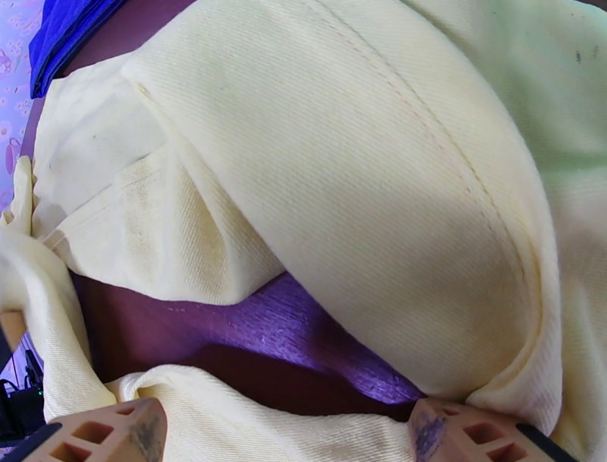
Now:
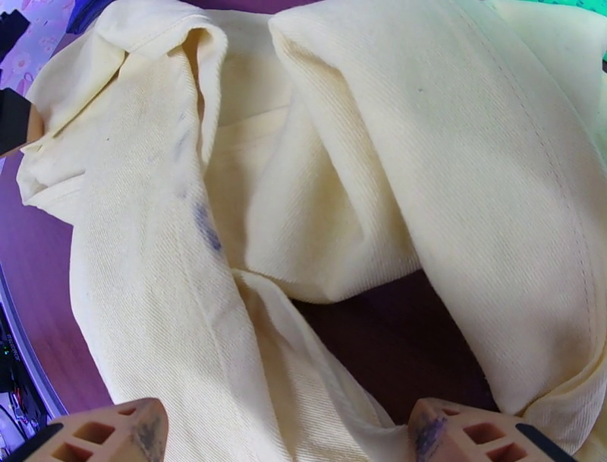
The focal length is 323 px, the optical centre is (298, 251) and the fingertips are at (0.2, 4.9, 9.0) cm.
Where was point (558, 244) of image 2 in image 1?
[435, 198]
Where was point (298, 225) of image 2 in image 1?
[192, 238]
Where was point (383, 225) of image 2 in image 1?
[237, 223]
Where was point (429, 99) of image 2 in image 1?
[236, 92]
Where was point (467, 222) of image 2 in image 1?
[295, 203]
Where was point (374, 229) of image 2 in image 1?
[229, 231]
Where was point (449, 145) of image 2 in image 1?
[264, 129]
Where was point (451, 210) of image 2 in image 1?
[276, 196]
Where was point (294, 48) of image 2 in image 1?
[140, 88]
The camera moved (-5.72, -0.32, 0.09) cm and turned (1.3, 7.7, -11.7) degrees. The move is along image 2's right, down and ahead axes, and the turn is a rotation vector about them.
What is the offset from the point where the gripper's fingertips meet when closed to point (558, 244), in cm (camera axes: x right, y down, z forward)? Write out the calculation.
In image 1: (435, 198)
Lens distortion: too large to triangulate
Depth: about 7.2 cm
Right of the camera: about 8.0 cm
Down from the camera: about -0.2 cm
Offset = (right, down, depth) - fingertips = (8.0, -0.2, 7.2) - (0.2, 4.9, 9.0) = (7.8, -5.1, -1.8) cm
Between the fingers? no
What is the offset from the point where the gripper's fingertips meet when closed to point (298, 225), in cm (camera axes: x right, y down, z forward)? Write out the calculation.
In image 1: (192, 238)
Lens distortion: small
Without the rotation = (192, 238) rotated by (-1.3, -7.7, 11.7) degrees = (146, 218)
Disparity in x = 146 - 298 = -152 px
Pixels from centre = 146 - 298 = -152 px
Depth = (focal length * move right - pixels from centre * move ahead) / disparity = (323 * (-5.72) - (-152) * 0.09) / (-152) = (-1847.56 - (-13.68)) / (-152) = -1833.88 / (-152) = 12.1 cm
Right of the camera = (x - centre x) * depth / focal length = (298 - 298) * 12.1 / 323 = 0.0 cm
Down from the camera = (y - centre y) * depth / focal length = (225 - 251) * 12.1 / 323 = -1.0 cm
Offset = (right, down, depth) - fingertips = (0.0, -1.0, 12.1) - (0.2, 4.9, 9.0) = (-0.2, -5.9, 3.1) cm
Between the fingers? no
